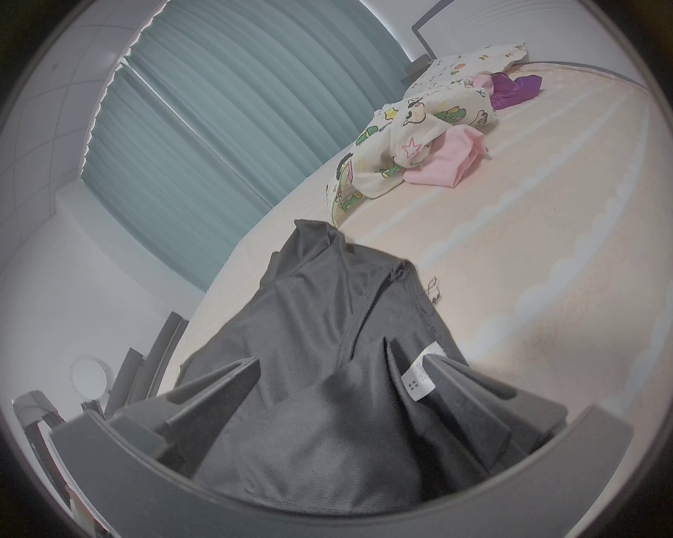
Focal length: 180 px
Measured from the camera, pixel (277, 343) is 182 millimeters away.
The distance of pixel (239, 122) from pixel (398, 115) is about 1599 millimeters.
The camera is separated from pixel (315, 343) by 153 millimeters.
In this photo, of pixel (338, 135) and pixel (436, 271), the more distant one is pixel (338, 135).
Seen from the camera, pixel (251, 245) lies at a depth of 765 millimeters.
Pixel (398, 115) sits 173 millimeters from the camera.
